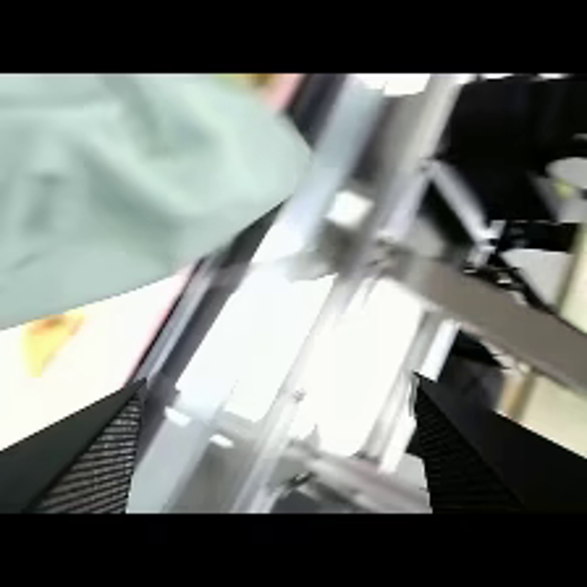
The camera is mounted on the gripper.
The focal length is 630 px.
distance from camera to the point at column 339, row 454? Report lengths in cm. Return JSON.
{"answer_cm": 54}
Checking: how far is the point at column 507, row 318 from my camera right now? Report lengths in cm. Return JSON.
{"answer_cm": 43}
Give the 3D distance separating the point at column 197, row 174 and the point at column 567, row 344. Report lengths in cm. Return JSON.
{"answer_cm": 26}
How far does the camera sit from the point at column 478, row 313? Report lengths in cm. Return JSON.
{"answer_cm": 44}
